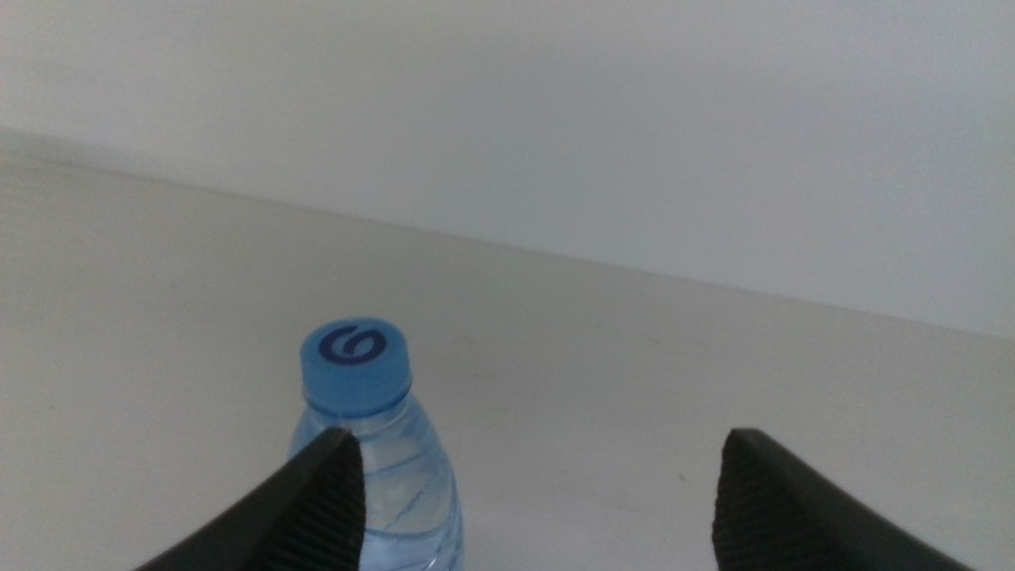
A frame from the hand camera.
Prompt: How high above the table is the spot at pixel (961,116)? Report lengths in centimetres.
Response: approx. 15.6 cm

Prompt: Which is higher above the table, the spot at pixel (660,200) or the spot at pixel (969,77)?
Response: the spot at pixel (969,77)

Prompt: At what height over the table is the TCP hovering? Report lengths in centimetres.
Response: approx. 19.2 cm

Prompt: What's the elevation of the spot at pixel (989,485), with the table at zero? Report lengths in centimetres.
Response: approx. 0.0 cm

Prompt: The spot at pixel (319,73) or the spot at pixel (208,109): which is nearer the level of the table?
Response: the spot at pixel (208,109)

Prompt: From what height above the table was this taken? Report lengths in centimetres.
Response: approx. 28.0 cm

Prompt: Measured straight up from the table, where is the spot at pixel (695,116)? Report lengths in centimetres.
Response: approx. 13.4 cm

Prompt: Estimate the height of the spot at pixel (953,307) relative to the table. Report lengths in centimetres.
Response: approx. 1.6 cm

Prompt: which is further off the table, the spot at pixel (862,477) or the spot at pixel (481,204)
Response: the spot at pixel (481,204)

